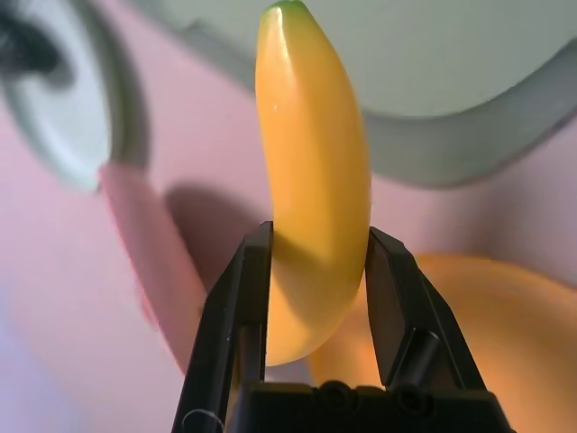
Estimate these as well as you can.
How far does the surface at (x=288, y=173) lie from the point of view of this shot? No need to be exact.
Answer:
Somewhere near 4 in.
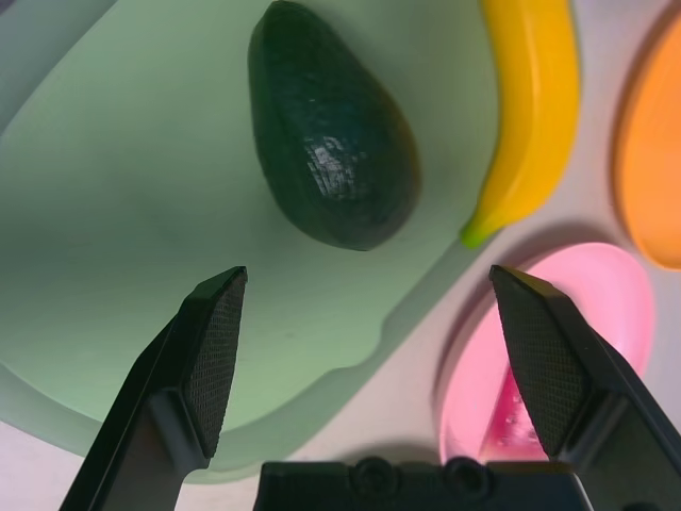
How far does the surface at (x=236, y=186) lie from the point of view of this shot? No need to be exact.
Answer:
Somewhere near 7 in.
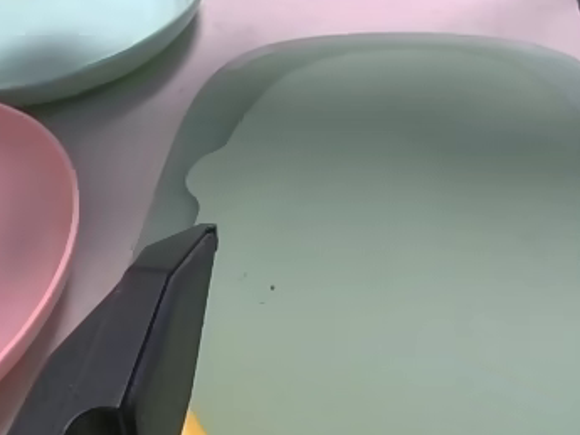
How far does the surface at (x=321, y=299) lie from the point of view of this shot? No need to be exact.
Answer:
Somewhere near 10 in.
